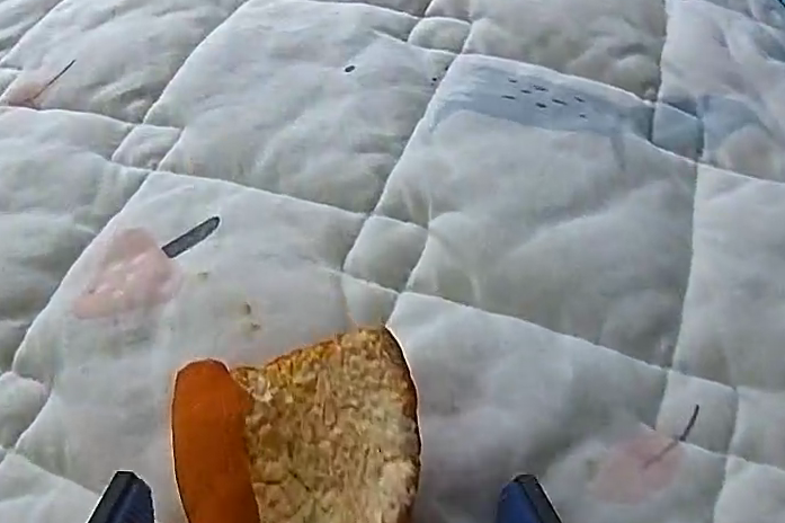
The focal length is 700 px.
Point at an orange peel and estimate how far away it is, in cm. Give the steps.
Location: (302, 479)
Edges: (179, 498), (419, 452)
Size in the image = sqrt((419 - 179)^2 + (498 - 452)^2) = 244 px
True size: about 4.0 cm
Depth = focal length * true size / size in the image = 700 * 4.0 / 244 = 11.5 cm
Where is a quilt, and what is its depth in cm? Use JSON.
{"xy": [431, 90], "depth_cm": 17.6}
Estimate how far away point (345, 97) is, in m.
0.179
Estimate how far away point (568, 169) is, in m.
0.158
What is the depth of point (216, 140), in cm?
17.6
